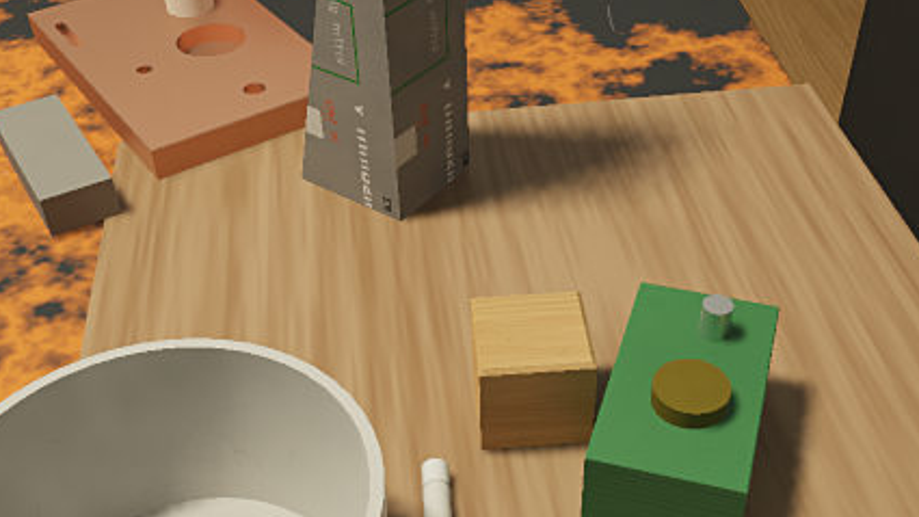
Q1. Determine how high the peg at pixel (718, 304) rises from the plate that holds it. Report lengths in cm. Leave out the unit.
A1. 1

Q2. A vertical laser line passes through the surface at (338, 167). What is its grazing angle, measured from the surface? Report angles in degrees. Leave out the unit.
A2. 0

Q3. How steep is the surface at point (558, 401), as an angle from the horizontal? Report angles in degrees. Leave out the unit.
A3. 90

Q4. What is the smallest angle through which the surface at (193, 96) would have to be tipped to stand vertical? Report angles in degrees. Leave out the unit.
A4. 90

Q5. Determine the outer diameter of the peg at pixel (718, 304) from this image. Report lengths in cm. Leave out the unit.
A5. 1

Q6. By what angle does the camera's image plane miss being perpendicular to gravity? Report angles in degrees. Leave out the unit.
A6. 52

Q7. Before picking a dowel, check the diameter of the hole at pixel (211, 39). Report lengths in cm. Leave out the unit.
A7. 3

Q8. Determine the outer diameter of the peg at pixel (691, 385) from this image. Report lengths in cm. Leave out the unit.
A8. 2

